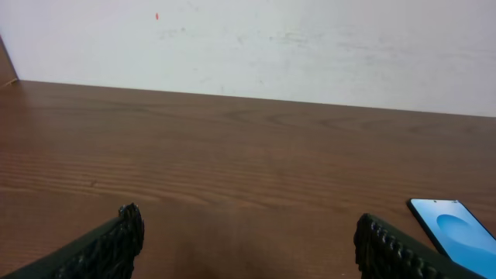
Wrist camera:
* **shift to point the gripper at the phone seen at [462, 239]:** right by 25.0 centimetres and down by 16.2 centimetres
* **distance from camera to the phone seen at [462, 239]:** 29.2 centimetres
